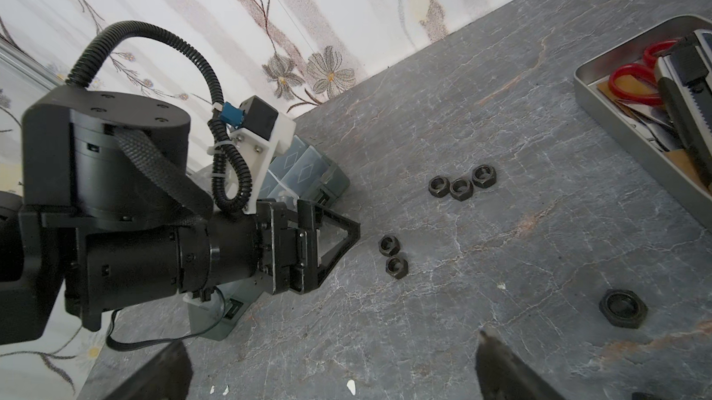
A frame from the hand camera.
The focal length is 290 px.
Is the separation between the larger black nut @ (440,184) and the tool tip below 50 cm? Answer yes or no.
Answer: Yes.
